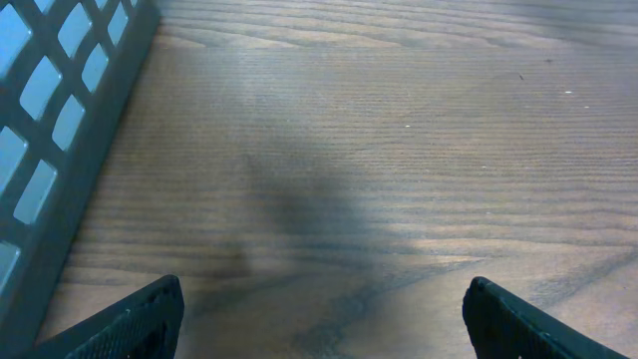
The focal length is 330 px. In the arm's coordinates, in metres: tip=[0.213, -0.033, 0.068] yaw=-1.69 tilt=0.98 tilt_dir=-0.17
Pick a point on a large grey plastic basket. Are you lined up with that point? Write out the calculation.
Large grey plastic basket: at (74, 41)
Going straight down, the gripper lands at: (306, 323)
Offset right in the image ≈ -0.113 m
Offset up in the image ≈ 0.108 m
Image right, in the arm's axes = (cos(yaw), sin(yaw)) = (cos(-1.69), sin(-1.69)) = (-0.119, -0.993)
Image up, in the arm's axes = (-sin(yaw), cos(yaw)) = (0.993, -0.119)
Move = offset right × image right + offset up × image up = -0.113 × (-0.119, -0.993) + 0.108 × (0.993, -0.119) = (0.121, 0.099) m
Target = tip + move = (0.213, -0.033) + (0.121, 0.099) = (0.334, 0.066) m
Distance to move = √(0.121² + 0.099²) = 0.156 m
Lined up (within 0.02 m)? 0.156 ≥ 0.02, so no
